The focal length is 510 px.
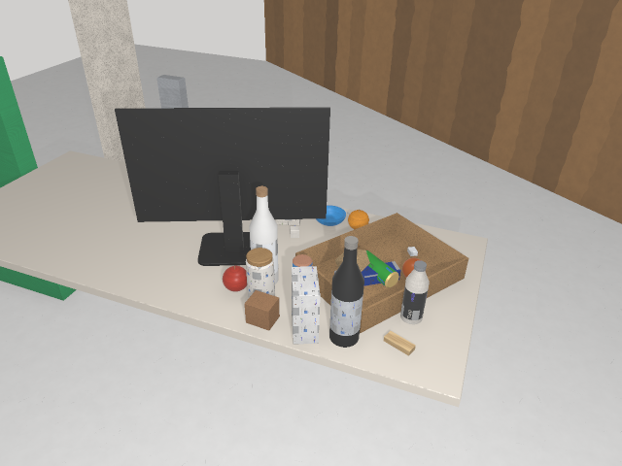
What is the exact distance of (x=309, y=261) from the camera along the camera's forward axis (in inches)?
52.69

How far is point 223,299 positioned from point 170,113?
522 millimetres

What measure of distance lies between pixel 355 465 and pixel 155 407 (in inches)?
32.03

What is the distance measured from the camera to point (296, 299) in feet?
3.907

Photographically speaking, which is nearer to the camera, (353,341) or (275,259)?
(353,341)

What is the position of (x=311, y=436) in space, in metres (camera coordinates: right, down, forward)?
(0.002, 0.769, 1.919)

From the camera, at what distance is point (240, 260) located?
1.542 metres

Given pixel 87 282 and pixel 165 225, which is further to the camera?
pixel 165 225

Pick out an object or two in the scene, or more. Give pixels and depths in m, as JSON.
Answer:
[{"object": "block", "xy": [399, 343], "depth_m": 1.263}, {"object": "box", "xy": [261, 310], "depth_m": 1.281}, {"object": "can", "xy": [383, 271], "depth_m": 1.442}, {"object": "bottle", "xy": [347, 298], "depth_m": 1.179}]

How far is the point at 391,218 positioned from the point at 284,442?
93.6cm

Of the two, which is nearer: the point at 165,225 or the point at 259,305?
the point at 259,305

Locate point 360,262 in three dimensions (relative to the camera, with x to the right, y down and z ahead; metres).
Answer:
(0.139, 0.084, 1.443)

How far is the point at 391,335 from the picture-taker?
1.284 metres

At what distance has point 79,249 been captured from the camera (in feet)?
5.229

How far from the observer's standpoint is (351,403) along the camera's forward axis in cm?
204.6

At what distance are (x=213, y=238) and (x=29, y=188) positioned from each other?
80.8 cm

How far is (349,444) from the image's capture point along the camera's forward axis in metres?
1.895

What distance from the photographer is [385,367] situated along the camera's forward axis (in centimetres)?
121.7
